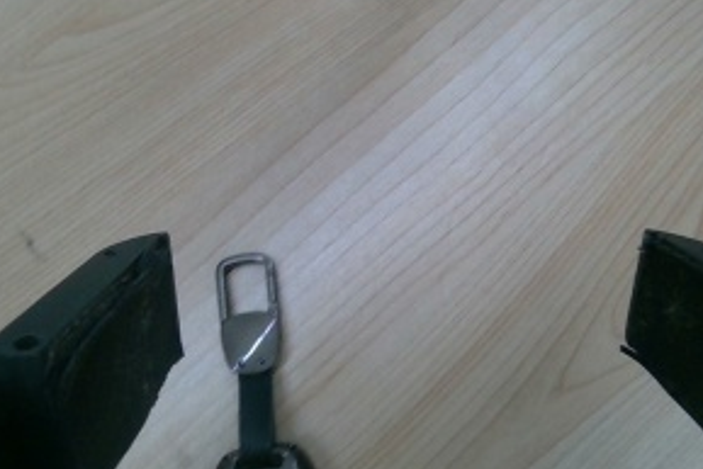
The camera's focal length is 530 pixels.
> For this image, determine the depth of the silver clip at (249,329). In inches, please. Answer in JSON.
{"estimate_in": 7.3}
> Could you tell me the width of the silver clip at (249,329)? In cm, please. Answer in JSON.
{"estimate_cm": 2.1}
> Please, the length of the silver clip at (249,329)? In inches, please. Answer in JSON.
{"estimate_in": 1.7}
